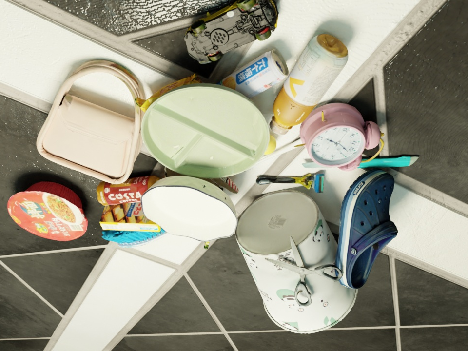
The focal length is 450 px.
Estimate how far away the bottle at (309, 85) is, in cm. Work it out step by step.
Edges: (337, 38), (271, 132)
Real size parallel to the image plane ~ 19.3 cm
Size in the image = sqrt((337 - 271)**2 + (132 - 38)**2) = 115 px
Depth = focal length * real size / size in the image = 450 * 19.3 / 115 = 75.5 cm
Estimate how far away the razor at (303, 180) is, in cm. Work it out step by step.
Edges: (256, 182), (324, 182)
Real size parallel to the image plane ~ 14.5 cm
Size in the image = 324 - 256 = 68 px
Depth = focal length * real size / size in the image = 450 * 14.5 / 68 = 96.0 cm
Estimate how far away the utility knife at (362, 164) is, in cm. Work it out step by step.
Edges: (302, 165), (415, 161)
Real size parallel to the image plane ~ 22.7 cm
Size in the image = sqrt((415 - 302)**2 + (165 - 161)**2) = 113 px
Depth = focal length * real size / size in the image = 450 * 22.7 / 113 = 90.4 cm
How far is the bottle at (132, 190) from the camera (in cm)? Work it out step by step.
Edges: (97, 187), (159, 179)
Real size parallel to the image plane ~ 14.2 cm
Size in the image = sqrt((159 - 97)**2 + (187 - 179)**2) = 63 px
Depth = focal length * real size / size in the image = 450 * 14.2 / 63 = 101.4 cm
